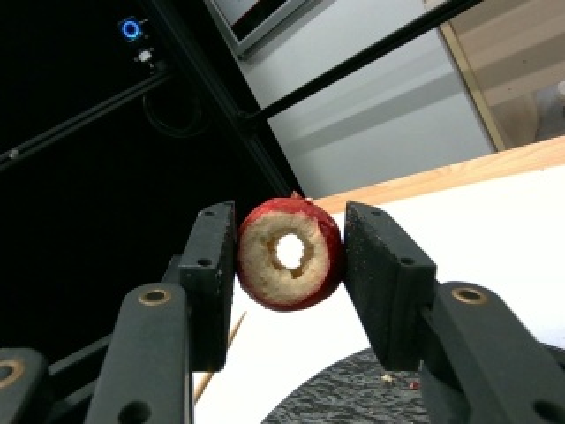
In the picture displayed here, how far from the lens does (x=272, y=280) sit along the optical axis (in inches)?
3.83

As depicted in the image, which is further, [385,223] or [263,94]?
[263,94]

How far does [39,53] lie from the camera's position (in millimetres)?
1125

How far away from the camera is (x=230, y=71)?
1.535 metres

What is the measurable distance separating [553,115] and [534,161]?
1.809 m

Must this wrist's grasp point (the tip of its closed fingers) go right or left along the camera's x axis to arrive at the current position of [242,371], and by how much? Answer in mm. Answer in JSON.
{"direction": "left", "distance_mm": 35}

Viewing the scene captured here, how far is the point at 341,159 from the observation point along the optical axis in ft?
5.749

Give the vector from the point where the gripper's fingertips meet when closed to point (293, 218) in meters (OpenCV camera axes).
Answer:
(0.001, -0.005, -0.015)

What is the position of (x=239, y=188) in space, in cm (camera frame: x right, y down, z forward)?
(-18.2, -9.9, 159.2)

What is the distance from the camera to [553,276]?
0.228 metres

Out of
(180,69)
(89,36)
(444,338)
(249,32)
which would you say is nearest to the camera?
(444,338)

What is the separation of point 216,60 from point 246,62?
213mm

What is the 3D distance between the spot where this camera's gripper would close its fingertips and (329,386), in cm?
14.4

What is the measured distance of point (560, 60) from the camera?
129.0 cm

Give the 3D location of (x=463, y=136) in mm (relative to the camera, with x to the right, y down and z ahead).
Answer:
(669, -279, 1457)

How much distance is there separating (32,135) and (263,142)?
86.1 cm

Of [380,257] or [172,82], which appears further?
[172,82]

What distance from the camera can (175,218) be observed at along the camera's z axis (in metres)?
1.371

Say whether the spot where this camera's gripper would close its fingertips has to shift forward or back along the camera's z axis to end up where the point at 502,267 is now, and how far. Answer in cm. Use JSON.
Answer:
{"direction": "forward", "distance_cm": 14.1}

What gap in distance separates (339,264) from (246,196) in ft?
4.979

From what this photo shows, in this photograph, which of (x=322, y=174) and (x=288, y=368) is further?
(x=322, y=174)

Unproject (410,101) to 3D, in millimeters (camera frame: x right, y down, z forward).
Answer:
(486, -421, 1489)

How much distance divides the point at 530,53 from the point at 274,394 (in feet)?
4.862

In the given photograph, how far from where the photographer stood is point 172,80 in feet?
4.644

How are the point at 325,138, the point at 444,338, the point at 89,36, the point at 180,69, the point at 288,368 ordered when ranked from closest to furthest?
the point at 444,338
the point at 288,368
the point at 89,36
the point at 180,69
the point at 325,138

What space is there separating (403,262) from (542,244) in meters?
0.228

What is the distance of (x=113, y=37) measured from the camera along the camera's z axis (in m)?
1.309
